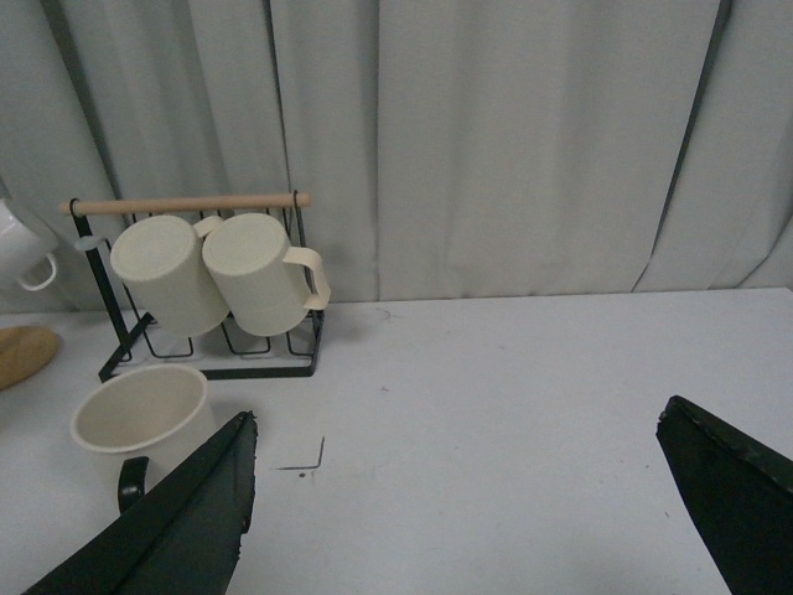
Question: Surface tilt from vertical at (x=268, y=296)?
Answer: 17 deg.

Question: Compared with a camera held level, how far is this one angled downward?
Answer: 30 deg.

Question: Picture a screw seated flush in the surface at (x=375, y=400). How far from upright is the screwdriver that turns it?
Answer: 0 deg.

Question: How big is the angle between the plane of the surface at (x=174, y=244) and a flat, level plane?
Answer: 33 deg.

